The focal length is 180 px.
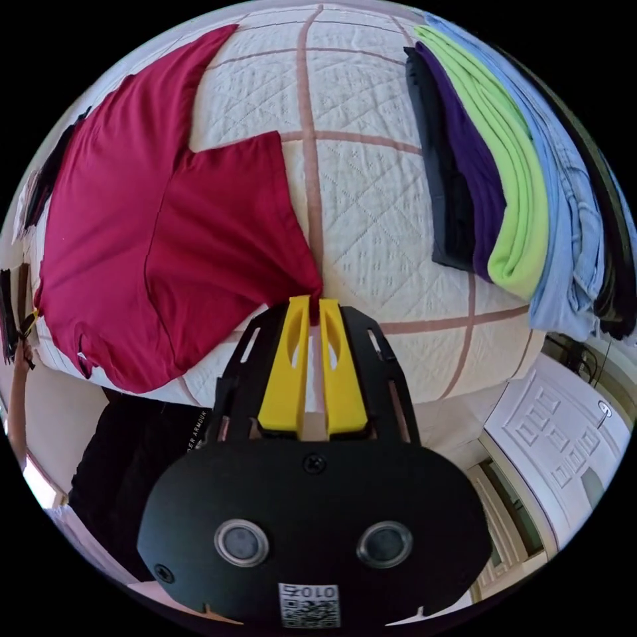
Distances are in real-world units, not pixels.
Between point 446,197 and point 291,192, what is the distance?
0.532 feet

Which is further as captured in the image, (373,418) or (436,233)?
(436,233)

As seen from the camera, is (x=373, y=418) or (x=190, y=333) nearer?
(x=373, y=418)

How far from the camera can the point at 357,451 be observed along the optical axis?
0.047 m

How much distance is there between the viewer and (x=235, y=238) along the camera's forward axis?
0.165 m

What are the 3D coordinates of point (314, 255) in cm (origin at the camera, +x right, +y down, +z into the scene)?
(-0.3, -6.9, 17.5)

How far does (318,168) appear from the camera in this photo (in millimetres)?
148

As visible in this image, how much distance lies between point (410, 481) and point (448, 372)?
0.253 meters

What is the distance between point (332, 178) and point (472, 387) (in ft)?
1.230

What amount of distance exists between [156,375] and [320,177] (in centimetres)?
33.9

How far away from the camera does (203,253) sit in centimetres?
16.4

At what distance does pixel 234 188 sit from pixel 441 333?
29.6cm

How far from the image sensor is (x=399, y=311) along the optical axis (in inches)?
7.71

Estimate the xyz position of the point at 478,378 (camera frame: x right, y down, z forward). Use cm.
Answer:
(27.7, 9.2, 23.9)

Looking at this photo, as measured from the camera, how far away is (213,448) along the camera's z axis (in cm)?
4.6

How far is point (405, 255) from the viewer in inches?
7.01

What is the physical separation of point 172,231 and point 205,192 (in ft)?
0.189

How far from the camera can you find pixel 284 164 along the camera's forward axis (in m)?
0.145

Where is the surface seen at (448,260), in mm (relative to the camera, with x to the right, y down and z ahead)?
(143, -70, 164)

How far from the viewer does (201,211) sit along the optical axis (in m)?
0.157
